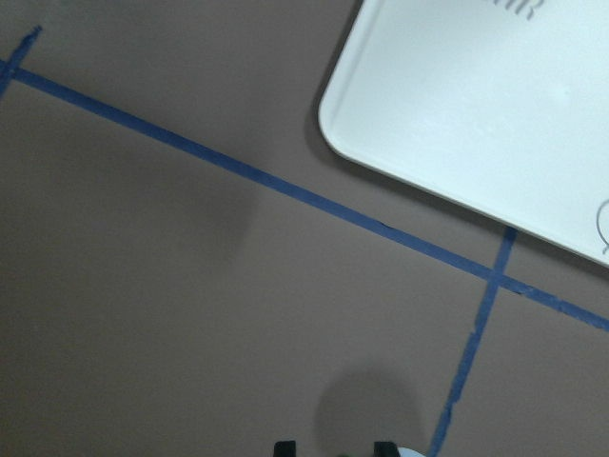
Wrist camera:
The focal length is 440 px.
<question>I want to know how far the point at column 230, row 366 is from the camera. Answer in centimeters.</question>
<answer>31.3 cm</answer>
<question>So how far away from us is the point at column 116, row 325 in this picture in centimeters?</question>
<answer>30.6 cm</answer>
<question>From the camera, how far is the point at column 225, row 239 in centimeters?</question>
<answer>32.2 cm</answer>
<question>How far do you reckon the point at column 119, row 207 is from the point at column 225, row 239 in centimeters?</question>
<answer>7.8 cm</answer>
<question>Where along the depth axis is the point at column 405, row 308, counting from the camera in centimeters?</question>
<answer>33.4 cm</answer>
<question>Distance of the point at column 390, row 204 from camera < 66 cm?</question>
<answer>yep</answer>
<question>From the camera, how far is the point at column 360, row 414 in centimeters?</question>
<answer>32.0 cm</answer>
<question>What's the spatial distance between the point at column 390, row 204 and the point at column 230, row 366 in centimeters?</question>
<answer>16.8 cm</answer>
